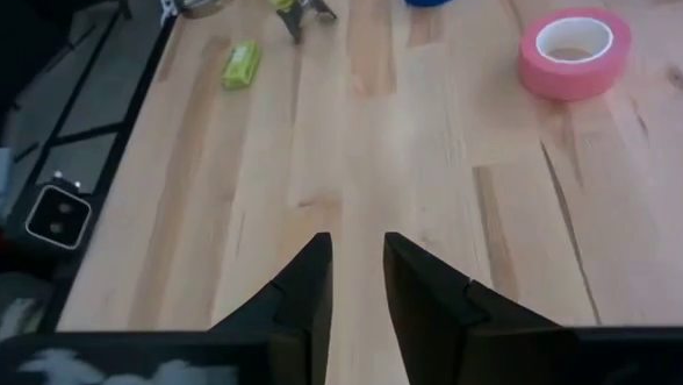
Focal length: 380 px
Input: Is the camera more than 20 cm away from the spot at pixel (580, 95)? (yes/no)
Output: Yes
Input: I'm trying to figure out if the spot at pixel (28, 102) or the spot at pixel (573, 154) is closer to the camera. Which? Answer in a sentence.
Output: Of the spot at pixel (573, 154) and the spot at pixel (28, 102), the one nearer the lens is the spot at pixel (573, 154).
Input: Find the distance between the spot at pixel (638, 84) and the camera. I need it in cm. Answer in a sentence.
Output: The distance from the camera to the spot at pixel (638, 84) comes out to 24.2 cm.
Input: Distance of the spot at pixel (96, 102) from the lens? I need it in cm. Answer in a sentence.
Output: Along the camera's viewing axis, the spot at pixel (96, 102) is 208.2 cm out.
